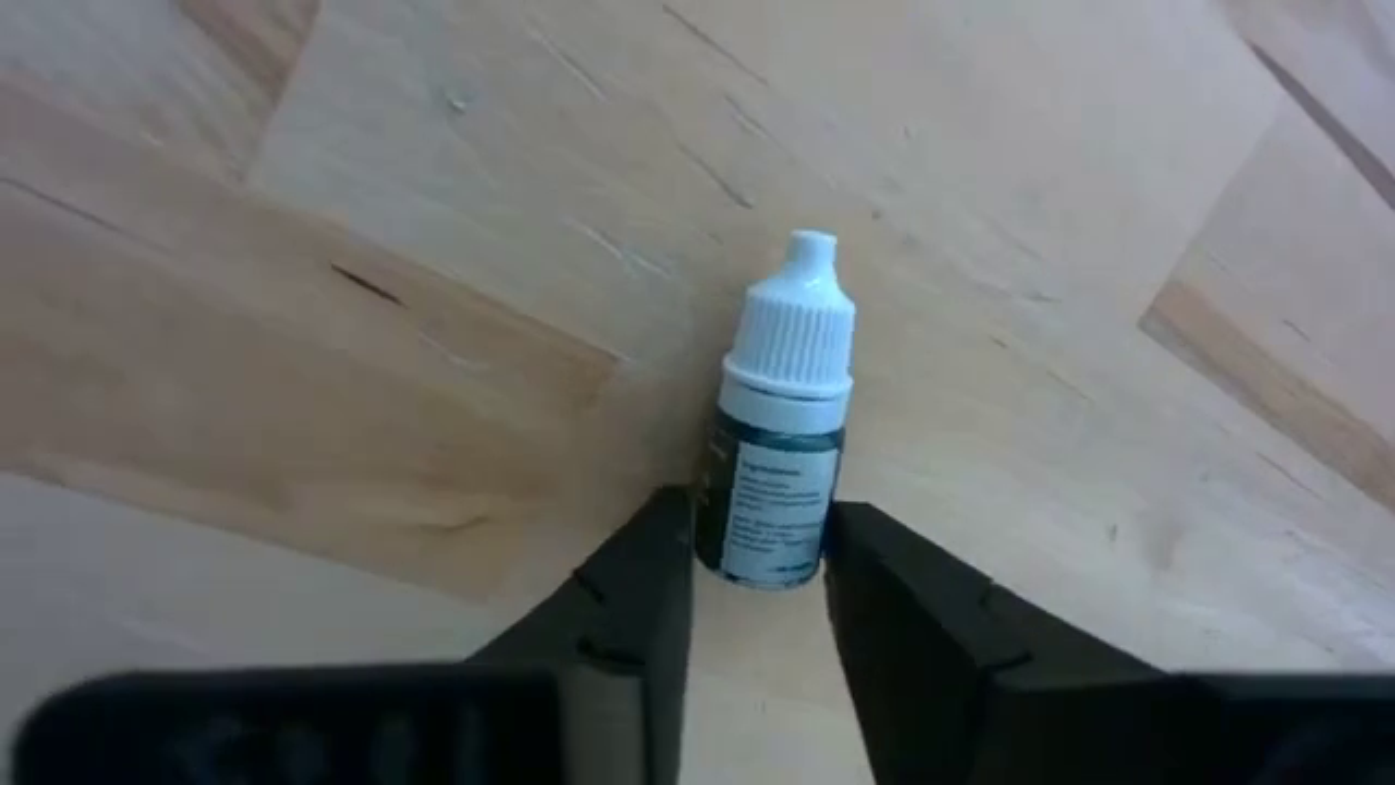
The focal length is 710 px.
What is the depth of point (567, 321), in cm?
9.2
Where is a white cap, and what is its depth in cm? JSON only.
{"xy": [792, 352], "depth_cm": 8.6}
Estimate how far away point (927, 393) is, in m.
0.112
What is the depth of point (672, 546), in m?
0.083
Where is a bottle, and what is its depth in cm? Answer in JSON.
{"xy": [772, 456], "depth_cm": 8.9}
